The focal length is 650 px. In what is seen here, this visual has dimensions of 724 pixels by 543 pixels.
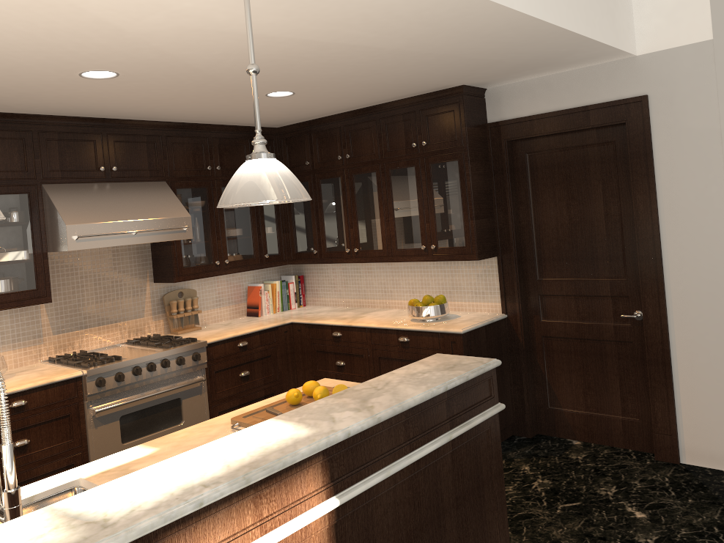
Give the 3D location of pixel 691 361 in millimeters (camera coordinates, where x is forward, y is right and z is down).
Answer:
(4074, 2040, 554)

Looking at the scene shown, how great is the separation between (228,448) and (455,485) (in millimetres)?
976

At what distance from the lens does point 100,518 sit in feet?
5.14

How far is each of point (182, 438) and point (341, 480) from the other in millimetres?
916

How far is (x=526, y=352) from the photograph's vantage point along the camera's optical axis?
483 centimetres

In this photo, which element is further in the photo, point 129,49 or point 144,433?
point 144,433

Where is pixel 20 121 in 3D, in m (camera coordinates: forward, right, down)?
(4.15, -2.23, -0.98)

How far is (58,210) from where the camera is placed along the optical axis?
13.6ft

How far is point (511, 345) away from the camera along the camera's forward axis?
4873 millimetres

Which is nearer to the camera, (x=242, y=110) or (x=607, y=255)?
(x=607, y=255)

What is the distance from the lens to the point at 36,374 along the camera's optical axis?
420cm

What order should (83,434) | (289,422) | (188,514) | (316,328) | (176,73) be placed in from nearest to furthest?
1. (188,514)
2. (289,422)
3. (176,73)
4. (83,434)
5. (316,328)

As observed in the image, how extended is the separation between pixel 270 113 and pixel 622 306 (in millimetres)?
2943

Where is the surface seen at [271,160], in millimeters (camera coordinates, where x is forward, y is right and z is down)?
(2110, -299, -365)

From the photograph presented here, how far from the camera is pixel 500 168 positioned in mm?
4726

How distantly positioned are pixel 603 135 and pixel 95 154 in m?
3.53

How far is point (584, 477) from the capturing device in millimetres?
4128

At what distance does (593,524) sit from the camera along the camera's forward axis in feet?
11.7

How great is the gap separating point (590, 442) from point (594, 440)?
1.3 inches

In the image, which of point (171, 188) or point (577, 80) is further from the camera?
point (171, 188)

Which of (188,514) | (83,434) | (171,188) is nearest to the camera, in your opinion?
(188,514)

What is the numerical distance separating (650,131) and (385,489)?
9.75 feet

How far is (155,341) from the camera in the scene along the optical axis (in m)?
4.85
